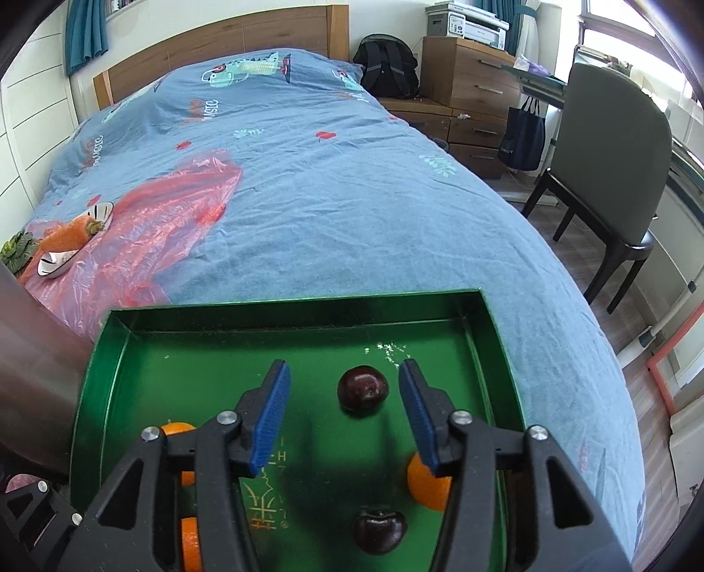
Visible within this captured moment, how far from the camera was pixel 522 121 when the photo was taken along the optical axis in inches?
35.14

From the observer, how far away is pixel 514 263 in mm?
222

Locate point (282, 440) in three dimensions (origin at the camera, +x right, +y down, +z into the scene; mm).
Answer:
(-37, 87, 143)

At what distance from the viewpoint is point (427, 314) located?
18.7cm

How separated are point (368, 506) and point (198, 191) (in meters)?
0.400

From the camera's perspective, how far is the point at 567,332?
0.165m

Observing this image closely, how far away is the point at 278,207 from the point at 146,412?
0.246 metres

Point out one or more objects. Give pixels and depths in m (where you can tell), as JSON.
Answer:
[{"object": "small white dish", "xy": [55, 263]}, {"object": "carrot", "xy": [66, 235]}, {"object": "blue-sheeted bed", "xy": [307, 185], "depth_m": 0.321}, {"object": "grey chair", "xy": [616, 175]}, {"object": "green metal tray", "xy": [281, 317], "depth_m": 0.182}, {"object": "dark round plum", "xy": [362, 389], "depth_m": 0.141}]

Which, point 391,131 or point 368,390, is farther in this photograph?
point 391,131

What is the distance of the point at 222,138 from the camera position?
50.6 centimetres

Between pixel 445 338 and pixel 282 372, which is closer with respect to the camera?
pixel 282 372

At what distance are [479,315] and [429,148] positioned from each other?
422mm

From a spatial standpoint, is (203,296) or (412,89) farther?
(412,89)

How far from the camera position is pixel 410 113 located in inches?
43.44

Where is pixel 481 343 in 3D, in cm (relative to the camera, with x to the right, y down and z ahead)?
(9.4, 3.3, 16.6)

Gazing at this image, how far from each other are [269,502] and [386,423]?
87 mm

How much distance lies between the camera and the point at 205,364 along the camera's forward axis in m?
0.175

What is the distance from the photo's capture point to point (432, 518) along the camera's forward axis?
109 mm
